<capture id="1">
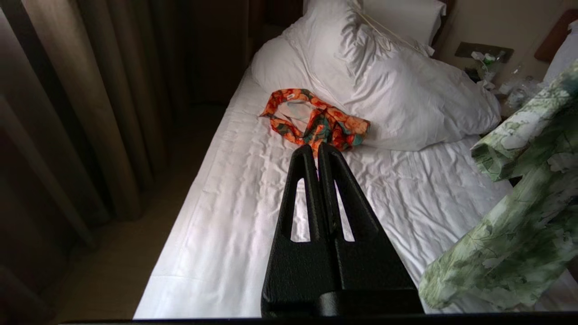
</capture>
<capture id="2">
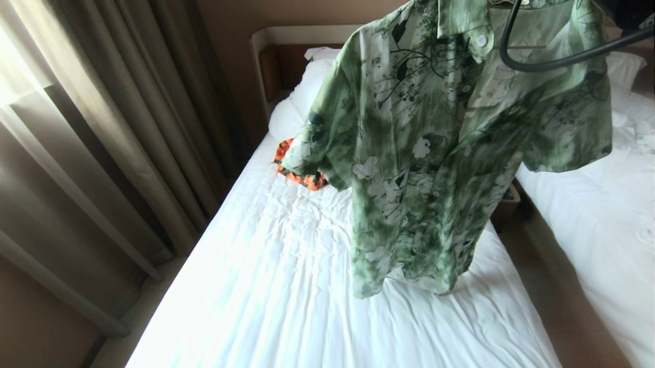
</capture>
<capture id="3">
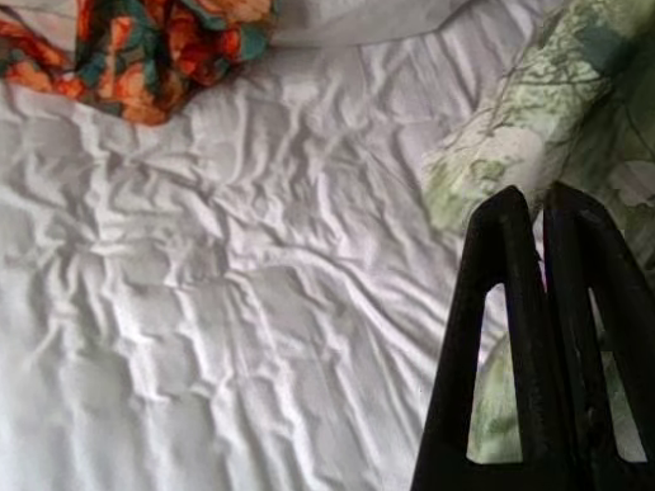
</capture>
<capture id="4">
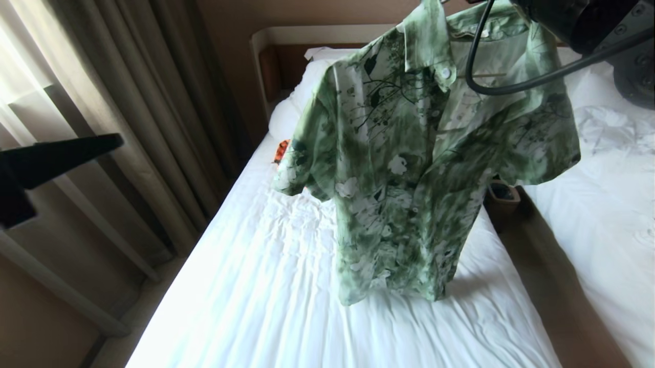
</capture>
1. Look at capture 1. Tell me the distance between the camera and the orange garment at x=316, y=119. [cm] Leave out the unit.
110.8
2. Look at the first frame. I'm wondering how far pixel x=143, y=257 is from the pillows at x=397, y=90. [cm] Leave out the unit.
126.9
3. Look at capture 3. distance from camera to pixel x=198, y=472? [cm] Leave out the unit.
76.0
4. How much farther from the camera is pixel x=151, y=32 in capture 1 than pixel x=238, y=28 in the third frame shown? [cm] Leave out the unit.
55.7
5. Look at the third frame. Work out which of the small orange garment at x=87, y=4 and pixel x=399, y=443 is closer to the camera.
pixel x=399, y=443
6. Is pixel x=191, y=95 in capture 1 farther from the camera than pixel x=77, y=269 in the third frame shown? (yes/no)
yes
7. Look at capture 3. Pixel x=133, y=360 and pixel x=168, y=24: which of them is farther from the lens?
pixel x=168, y=24
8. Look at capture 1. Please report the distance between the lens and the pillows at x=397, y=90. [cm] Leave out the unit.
111.7
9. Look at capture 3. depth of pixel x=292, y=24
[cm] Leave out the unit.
109.4
